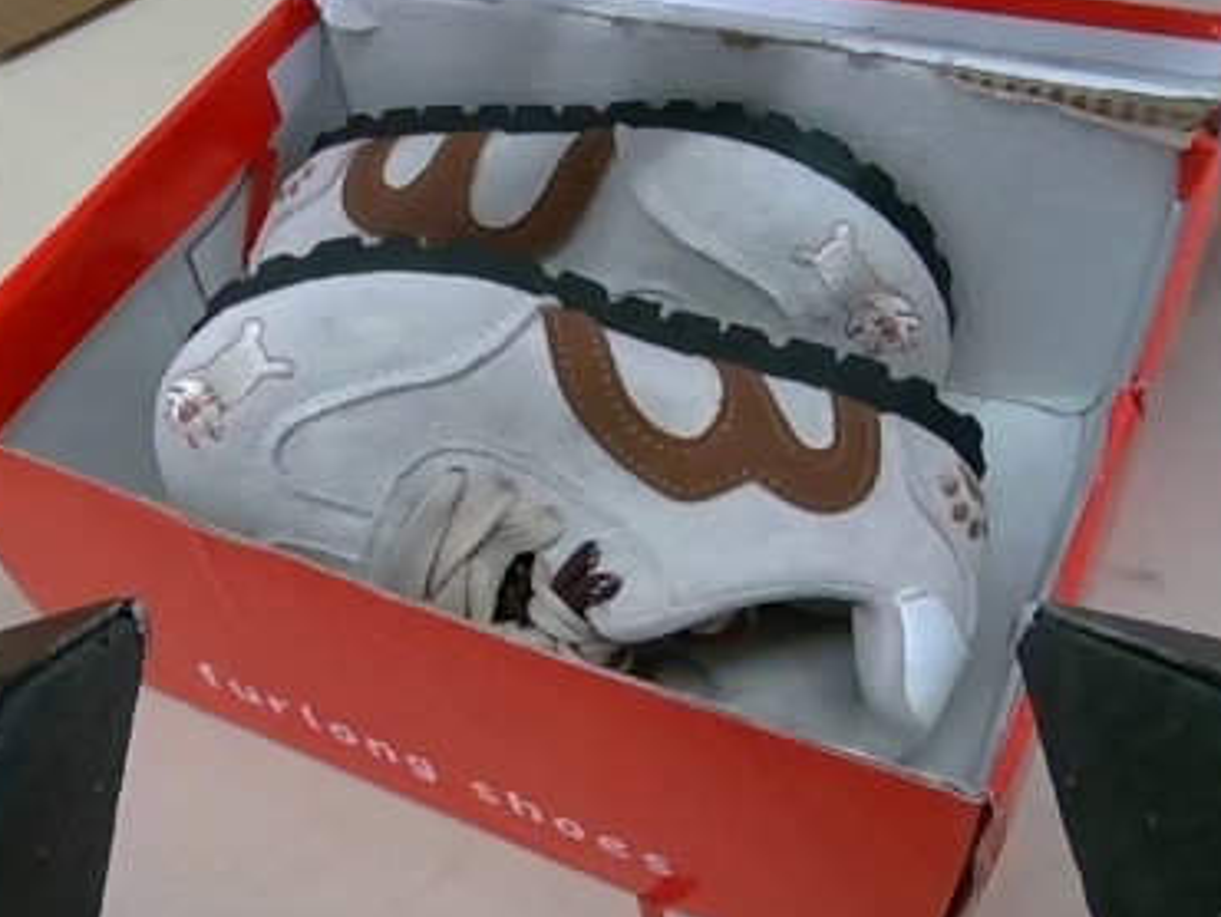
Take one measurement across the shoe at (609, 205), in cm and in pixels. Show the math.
Real size ≈ 14.0 cm
Edge pixels: (313, 155), (944, 262)
Size in the image = √((944 - 313)² + (262 - 155)²) = 640 px
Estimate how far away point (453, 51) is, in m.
0.30
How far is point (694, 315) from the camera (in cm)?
24.0
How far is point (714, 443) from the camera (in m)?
0.22
